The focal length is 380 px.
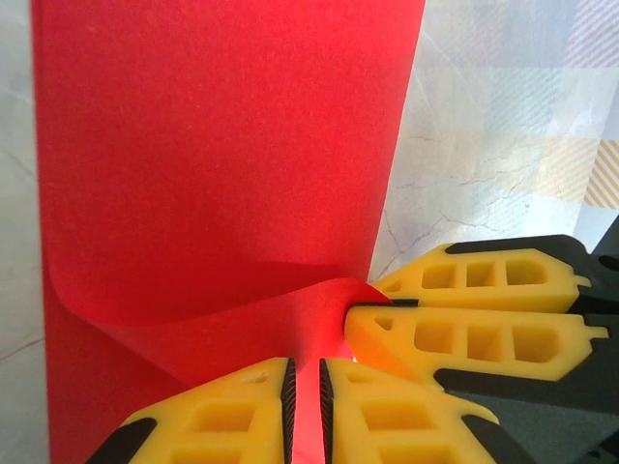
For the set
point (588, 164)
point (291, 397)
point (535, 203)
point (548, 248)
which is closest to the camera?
point (291, 397)

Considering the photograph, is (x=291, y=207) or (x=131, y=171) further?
(x=291, y=207)

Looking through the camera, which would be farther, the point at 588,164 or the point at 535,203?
the point at 588,164

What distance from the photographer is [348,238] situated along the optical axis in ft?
0.389

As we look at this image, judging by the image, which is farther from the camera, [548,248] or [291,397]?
[548,248]

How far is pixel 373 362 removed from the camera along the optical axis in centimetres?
11.1

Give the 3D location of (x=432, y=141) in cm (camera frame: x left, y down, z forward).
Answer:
(-4.9, -3.5, 14.3)

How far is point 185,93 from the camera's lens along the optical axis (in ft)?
0.227

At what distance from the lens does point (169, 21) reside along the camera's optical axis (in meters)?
0.064

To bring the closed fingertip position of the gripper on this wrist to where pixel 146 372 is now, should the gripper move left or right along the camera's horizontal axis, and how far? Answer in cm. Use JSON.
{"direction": "left", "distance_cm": 3.4}

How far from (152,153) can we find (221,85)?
1.9 cm

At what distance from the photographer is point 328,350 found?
0.404ft

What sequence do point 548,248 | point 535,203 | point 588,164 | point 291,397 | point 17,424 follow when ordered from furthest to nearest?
1. point 588,164
2. point 535,203
3. point 548,248
4. point 291,397
5. point 17,424

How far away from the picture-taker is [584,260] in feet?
0.346

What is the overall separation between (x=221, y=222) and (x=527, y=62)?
0.194m

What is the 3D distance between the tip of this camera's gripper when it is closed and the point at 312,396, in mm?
39

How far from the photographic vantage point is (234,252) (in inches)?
3.45

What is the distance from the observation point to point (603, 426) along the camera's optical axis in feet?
0.252

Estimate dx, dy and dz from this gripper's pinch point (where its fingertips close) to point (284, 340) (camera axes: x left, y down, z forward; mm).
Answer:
(6, -5, 14)

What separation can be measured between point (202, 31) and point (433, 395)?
0.079 metres

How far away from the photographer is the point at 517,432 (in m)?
0.087

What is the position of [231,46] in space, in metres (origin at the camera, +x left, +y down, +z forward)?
(0.014, -0.036, 0.073)

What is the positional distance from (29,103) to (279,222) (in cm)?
5.6

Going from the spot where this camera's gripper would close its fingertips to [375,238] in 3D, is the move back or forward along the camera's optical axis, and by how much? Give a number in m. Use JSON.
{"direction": "forward", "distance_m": 0.038}

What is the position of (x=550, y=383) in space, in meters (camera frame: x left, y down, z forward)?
(-0.054, 0.033, 0.082)

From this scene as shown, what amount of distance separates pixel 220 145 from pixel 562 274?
0.316 ft

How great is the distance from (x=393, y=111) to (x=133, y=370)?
10.0 centimetres
